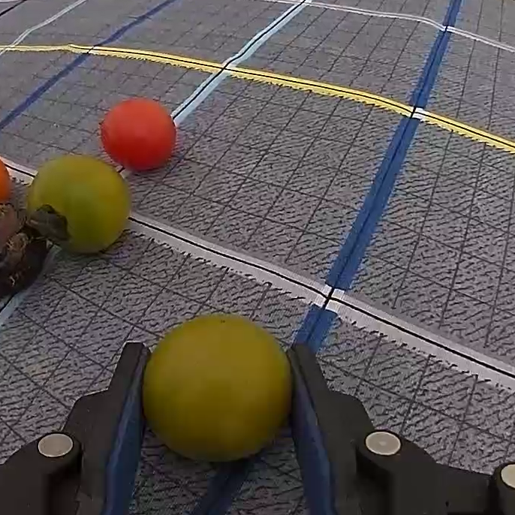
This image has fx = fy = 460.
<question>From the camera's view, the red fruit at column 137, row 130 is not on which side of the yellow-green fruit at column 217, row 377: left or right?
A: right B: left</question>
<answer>A</answer>
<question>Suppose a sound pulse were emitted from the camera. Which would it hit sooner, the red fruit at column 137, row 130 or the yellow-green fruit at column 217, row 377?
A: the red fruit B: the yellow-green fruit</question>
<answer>B</answer>
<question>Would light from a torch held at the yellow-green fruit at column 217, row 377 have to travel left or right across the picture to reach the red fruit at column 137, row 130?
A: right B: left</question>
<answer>B</answer>
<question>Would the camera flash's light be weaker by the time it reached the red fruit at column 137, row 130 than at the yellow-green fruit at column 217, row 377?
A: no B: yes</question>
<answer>B</answer>
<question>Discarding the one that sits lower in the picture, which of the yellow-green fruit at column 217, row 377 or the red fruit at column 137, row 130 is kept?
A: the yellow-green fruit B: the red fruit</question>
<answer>B</answer>
